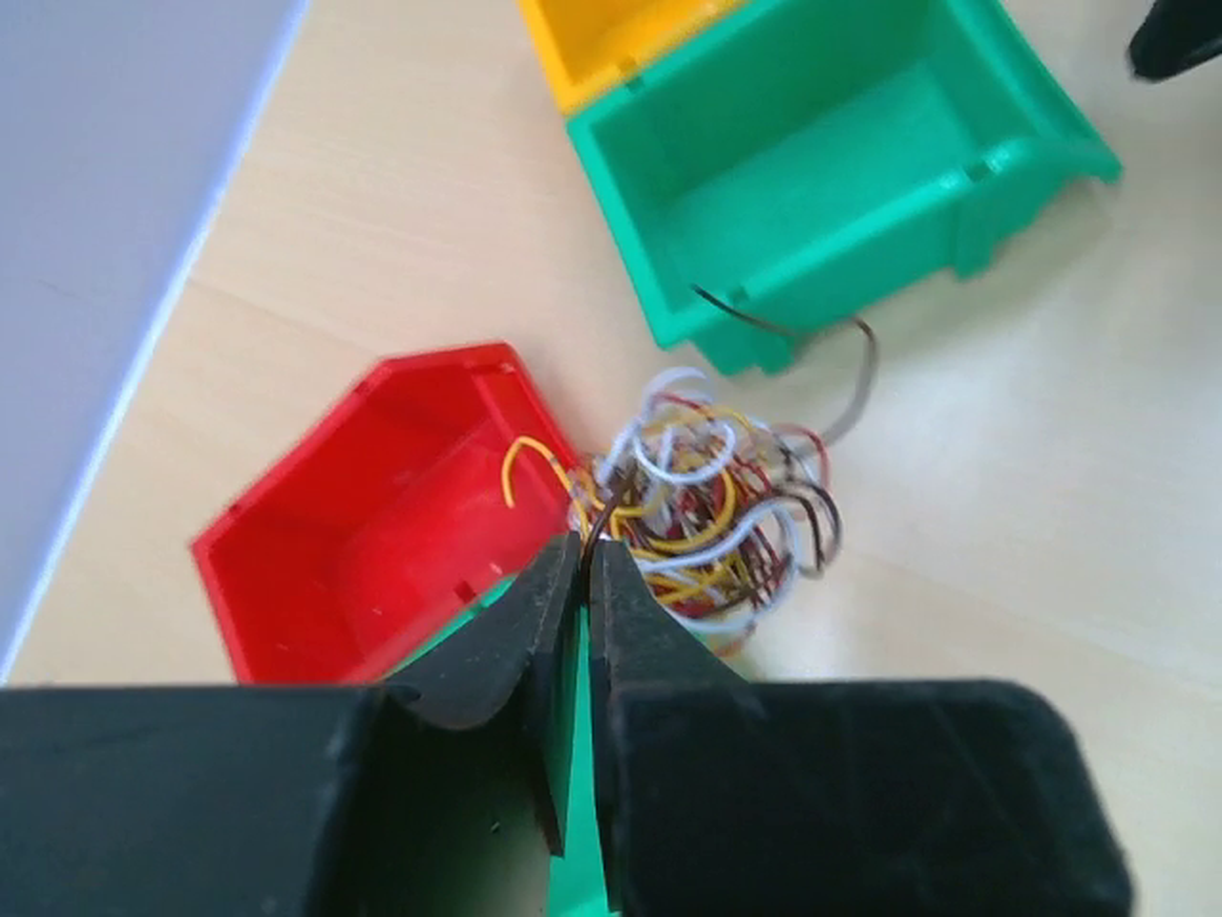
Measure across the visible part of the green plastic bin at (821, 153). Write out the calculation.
True size: about 17.8 cm
Edges: (623, 256), (1032, 54)
Size in the image = sqrt((1032 - 623)^2 + (256 - 54)^2) = 456 px
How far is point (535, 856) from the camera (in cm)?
7.1
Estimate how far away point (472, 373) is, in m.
0.355
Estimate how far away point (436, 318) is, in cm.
42.9
